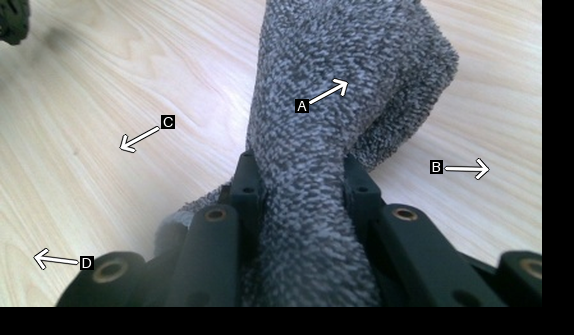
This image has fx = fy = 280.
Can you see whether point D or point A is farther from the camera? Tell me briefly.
Point D is the more distant one.

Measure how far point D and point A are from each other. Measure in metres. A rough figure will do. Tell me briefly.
approx 0.24 m

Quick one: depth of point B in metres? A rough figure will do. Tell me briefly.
0.15 m from the camera.

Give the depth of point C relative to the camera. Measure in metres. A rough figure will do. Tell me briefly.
Around 0.21 m.

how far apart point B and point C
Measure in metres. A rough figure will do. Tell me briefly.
The distance is about 0.24 m.

